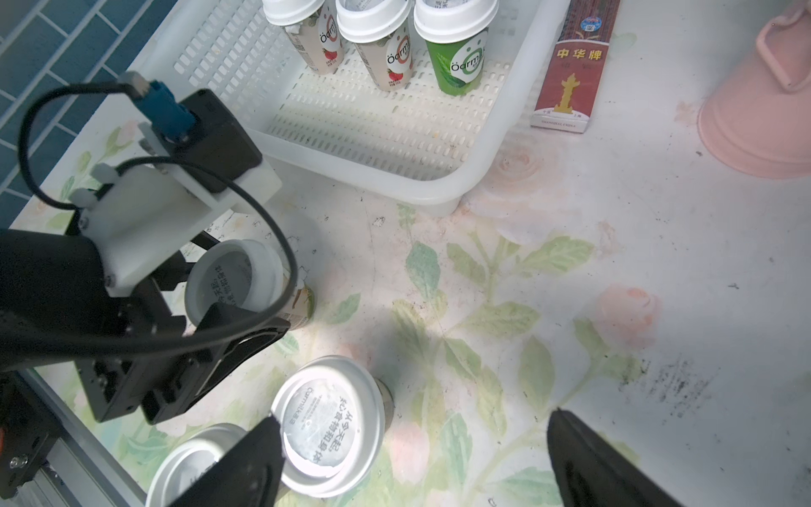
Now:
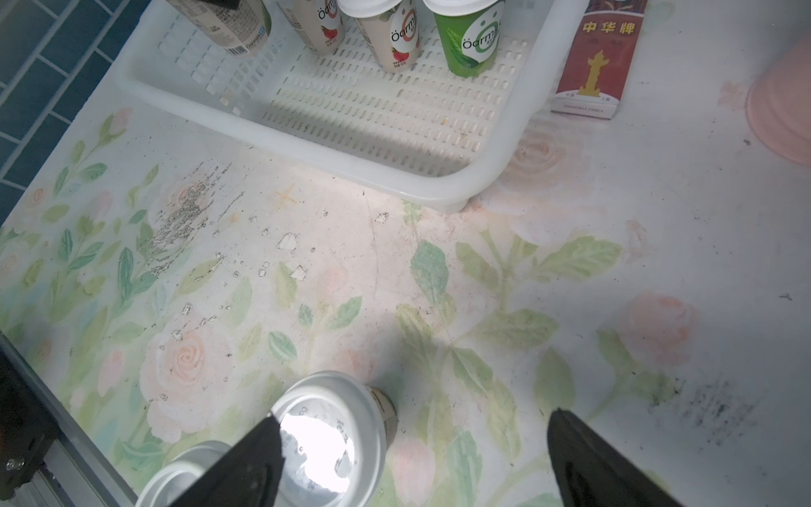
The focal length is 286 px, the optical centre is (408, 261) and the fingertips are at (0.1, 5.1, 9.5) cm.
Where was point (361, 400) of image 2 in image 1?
[363, 379]
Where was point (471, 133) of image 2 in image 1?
[459, 145]
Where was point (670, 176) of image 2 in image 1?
[634, 183]
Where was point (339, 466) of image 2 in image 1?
[342, 438]
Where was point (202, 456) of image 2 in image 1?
[217, 435]
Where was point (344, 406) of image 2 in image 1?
[348, 383]
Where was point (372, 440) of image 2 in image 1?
[373, 415]
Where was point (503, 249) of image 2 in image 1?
[490, 248]
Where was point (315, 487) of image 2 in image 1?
[320, 459]
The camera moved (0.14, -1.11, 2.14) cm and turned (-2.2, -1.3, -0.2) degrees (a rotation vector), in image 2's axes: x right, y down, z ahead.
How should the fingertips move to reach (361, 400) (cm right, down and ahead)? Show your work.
Match in image 1: (363, 379)
Lens distortion: small
Without the rotation = (363, 379) rotated by (2.2, 1.3, 0.2) degrees = (370, 366)
Parallax in y = 366 - 400 = -34 px
Pixels from centre = 366 - 261 = 105 px
Depth = (focal length · move down - pixels from centre · move ahead) / parallax = (286 · (-1.11) - 105 · 2.14) / (-34) = (-317.46 - 224.7) / (-34) = -542.16 / (-34) = 15.9 cm
Right of the camera ≈ -2.6 cm
Down from the camera ≈ 7.2 cm
Offset = (right, down, depth) - fingertips = (-2.6, 7.2, 15.9) - (0.1, 5.1, 9.5) = (-2.7, 2.1, 6.4) cm
Between the fingers? no
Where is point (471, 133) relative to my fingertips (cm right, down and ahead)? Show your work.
Match in image 1: (459, 145)
Lens distortion: small
Without the rotation = (459, 145) rotated by (2.2, 1.3, 0.2) degrees = (467, 132)
Parallax in x = 467 - 471 = -4 px, too small to triangulate
Depth by eye ≈ 26.1 cm
Right of the camera ≈ 5.7 cm
Down from the camera ≈ -10.9 cm
Offset = (right, down, depth) - fingertips = (5.7, -10.9, 26.1) - (0.1, 5.1, 9.5) = (5.6, -16.0, 16.6) cm
Between the fingers? no
